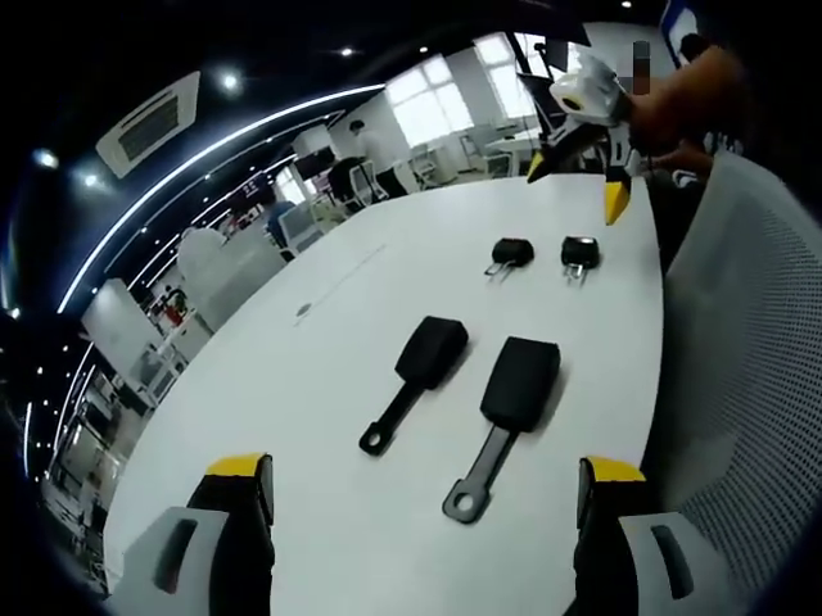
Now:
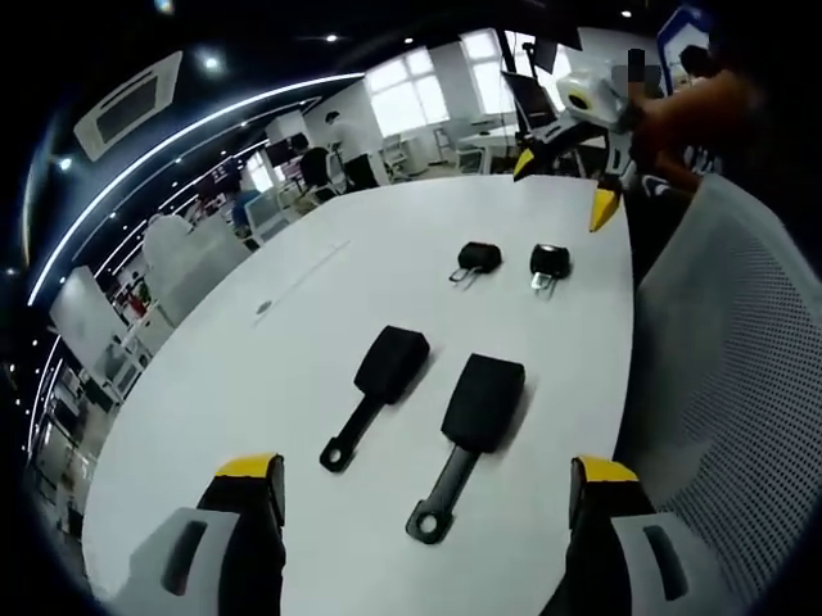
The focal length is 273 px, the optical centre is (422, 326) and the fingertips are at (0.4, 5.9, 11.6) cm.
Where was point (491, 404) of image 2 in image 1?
[528, 381]
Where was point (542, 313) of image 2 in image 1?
[575, 300]
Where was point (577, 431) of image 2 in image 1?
[612, 412]
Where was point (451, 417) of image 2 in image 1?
[490, 396]
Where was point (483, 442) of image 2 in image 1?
[521, 421]
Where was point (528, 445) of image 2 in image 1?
[565, 427]
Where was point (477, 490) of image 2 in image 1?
[515, 469]
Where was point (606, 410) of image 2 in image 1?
[640, 390]
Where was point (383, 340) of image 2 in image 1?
[423, 330]
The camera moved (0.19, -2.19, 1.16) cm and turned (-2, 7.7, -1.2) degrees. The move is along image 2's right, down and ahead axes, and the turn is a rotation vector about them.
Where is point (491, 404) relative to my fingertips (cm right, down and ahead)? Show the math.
Same point in image 1: (528, 381)
Lens distortion: small
Corrected for the turn = (528, 381) rotated by (2, -7.7, 1.2) degrees = (486, 371)
Shift in y = 371 - 404 = -33 px
Pixels from centre = 371 - 326 = 45 px
Depth = (focal length * move down - pixels from centre * move ahead) / shift = (273 * (-2.19) - 45 * 1.16) / (-33) = (-597.87 - 52.2) / (-33) = -650.07 / (-33) = 19.7 cm
Right of the camera: about 5.2 cm
Down from the camera: about 5.9 cm
Offset = (right, down, depth) - fingertips = (5.2, 5.9, 19.7) - (0.4, 5.9, 11.6) = (4.8, 0.0, 8.1) cm
Would closing now pinch that exact spot? no
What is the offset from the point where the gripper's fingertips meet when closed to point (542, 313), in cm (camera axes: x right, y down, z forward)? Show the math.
Same point in image 1: (575, 300)
Lens distortion: too large to triangulate
Estimated depth: about 28.3 cm
Right of the camera: about 13.4 cm
Down from the camera: about -1.4 cm
Offset = (right, down, depth) - fingertips = (13.4, -1.4, 28.3) - (0.4, 5.9, 11.6) = (13.0, -7.3, 16.7) cm
Would closing now pinch that exact spot? no
